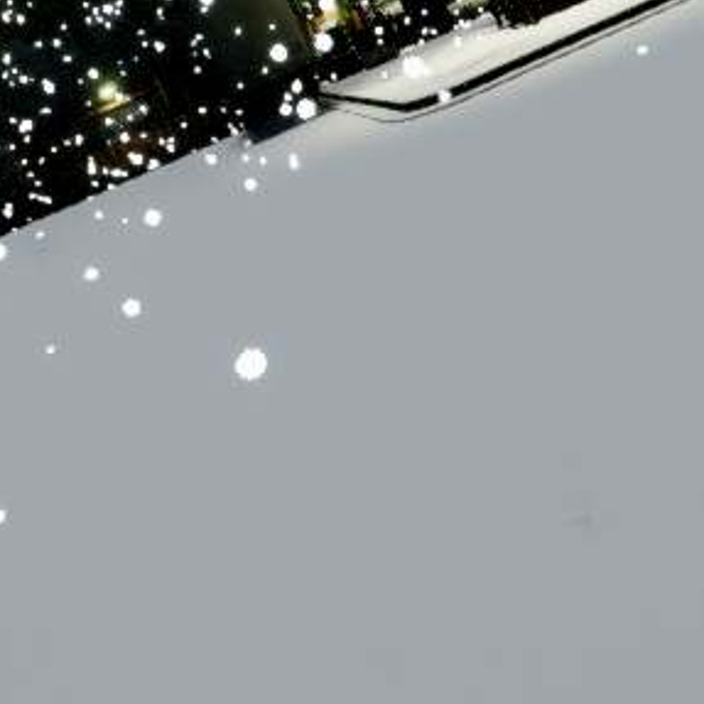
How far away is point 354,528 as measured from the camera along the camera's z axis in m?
3.67

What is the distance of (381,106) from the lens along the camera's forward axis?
1740 cm

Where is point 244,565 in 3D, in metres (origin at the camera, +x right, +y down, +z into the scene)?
(-0.48, 0.98, 3.82)

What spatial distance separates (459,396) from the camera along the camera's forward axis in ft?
14.2

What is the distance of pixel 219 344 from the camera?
706cm

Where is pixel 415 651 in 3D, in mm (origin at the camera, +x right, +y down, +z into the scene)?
(242, 1046, 2851)

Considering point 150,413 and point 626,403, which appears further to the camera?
point 150,413

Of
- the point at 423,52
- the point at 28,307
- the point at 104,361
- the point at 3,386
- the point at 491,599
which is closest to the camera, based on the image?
the point at 491,599

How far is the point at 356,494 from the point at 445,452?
475mm

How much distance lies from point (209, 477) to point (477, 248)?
2.91m

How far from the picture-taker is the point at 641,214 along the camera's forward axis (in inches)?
217

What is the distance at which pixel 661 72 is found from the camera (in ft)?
31.0

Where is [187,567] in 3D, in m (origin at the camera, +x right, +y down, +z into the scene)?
(-0.77, 1.03, 4.04)

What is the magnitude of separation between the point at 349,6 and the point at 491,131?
91.9 ft

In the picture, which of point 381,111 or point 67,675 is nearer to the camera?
point 67,675

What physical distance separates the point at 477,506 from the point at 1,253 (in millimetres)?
5084

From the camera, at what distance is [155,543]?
440 cm

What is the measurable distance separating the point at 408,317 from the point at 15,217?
1237 inches

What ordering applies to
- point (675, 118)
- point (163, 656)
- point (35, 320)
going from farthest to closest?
point (35, 320) > point (675, 118) > point (163, 656)

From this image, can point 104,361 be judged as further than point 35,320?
No

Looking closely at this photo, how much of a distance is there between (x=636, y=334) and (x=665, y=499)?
136 centimetres

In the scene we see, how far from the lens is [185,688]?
3.26m

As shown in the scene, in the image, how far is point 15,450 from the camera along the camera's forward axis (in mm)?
6855
